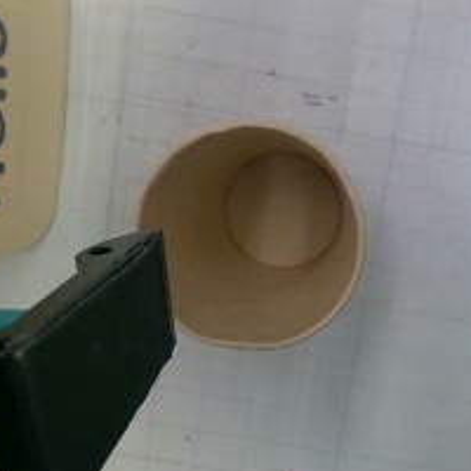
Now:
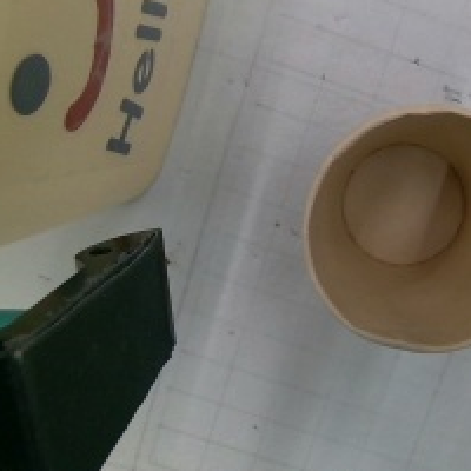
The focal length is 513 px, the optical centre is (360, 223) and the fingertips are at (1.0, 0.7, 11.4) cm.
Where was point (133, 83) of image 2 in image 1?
out of view
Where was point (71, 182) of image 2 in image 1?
out of view
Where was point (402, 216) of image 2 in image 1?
[283, 221]
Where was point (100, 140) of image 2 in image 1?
out of view
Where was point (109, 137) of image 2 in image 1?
out of view
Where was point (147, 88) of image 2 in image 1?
[2, 144]
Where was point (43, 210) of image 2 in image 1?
out of view
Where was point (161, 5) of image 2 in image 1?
out of view
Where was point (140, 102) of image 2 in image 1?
out of view
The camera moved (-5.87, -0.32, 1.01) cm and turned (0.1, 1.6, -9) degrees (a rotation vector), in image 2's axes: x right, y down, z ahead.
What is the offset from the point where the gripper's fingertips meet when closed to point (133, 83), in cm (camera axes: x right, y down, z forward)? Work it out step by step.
In image 1: out of view, so can't triangulate
Depth ≈ 16.3 cm
Right of the camera = (x − centre x) × depth / focal length = (133 − 360) × 16.3 / 513 = -7.2 cm
Down from the camera = (y − centre y) × depth / focal length = (83 − 223) × 16.3 / 513 = -4.4 cm
From the fingertips = (right, down, depth) − fingertips = (-7.2, -4.4, 16.3) − (1.0, 0.7, 11.4) = (-8.2, -5.1, 4.9) cm
Would closing now pinch that exact spot? no
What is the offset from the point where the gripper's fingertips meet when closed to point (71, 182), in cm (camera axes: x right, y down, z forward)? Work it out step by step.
In image 1: out of view, so can't triangulate
Depth ≈ 14.5 cm
Right of the camera = (x − centre x) × depth / focal length = (71 − 360) × 14.5 / 513 = -8.2 cm
Down from the camera = (y − centre y) × depth / focal length = (182 − 223) × 14.5 / 513 = -1.2 cm
From the fingertips = (right, down, depth) − fingertips = (-8.2, -1.2, 14.5) − (1.0, 0.7, 11.4) = (-9.2, -1.9, 3.1) cm
Would closing now pinch that exact spot? no
